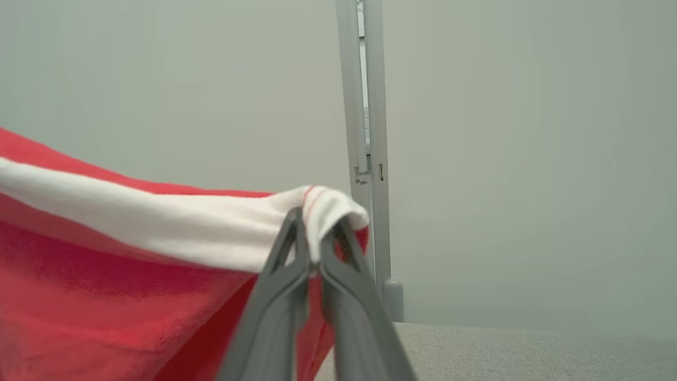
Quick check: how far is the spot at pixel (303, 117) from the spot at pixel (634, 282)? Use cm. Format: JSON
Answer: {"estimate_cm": 63.5}
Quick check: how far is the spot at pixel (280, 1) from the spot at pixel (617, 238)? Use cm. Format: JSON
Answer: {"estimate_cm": 69.7}
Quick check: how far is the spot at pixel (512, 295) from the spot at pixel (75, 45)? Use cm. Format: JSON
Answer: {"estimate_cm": 97.6}
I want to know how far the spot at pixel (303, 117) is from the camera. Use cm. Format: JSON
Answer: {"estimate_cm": 69.1}
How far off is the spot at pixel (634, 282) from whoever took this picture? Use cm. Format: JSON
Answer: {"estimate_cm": 67.3}
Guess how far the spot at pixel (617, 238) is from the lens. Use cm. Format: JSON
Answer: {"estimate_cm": 66.0}
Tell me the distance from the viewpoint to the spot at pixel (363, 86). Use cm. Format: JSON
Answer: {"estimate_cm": 66.7}
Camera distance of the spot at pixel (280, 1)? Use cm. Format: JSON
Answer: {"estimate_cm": 64.7}
